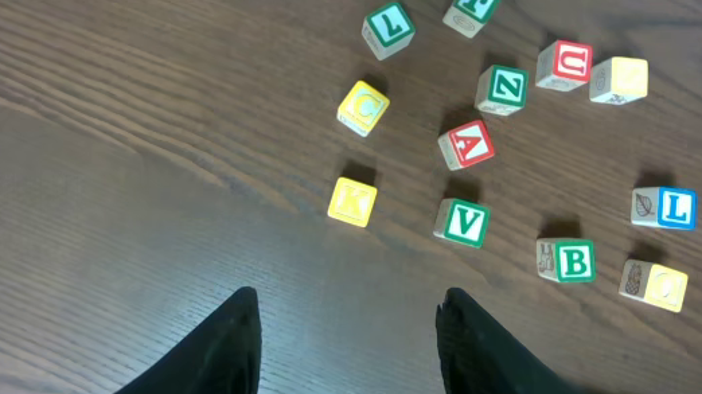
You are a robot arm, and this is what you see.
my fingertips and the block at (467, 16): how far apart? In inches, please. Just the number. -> 12.1
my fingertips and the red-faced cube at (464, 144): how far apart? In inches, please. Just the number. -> 10.1
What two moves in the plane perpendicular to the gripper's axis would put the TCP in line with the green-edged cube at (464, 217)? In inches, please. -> right 3.5 / down 4.3
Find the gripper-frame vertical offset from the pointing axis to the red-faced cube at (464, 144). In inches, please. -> down 2.5
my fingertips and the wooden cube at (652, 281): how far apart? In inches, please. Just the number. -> 13.2
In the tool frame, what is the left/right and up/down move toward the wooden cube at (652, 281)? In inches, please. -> right 9.2 / down 6.1
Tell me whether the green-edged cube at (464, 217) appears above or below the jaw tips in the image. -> above
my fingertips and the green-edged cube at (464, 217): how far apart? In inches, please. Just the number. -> 9.7
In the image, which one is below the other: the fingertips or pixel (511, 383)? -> pixel (511, 383)
